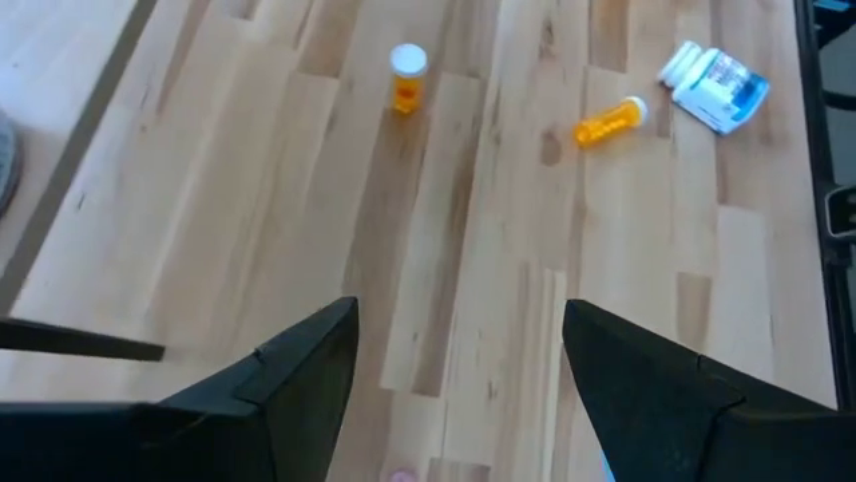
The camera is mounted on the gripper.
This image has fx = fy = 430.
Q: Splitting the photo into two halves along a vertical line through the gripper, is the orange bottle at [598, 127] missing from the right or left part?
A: left
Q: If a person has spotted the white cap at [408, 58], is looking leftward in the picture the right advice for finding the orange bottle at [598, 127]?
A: no
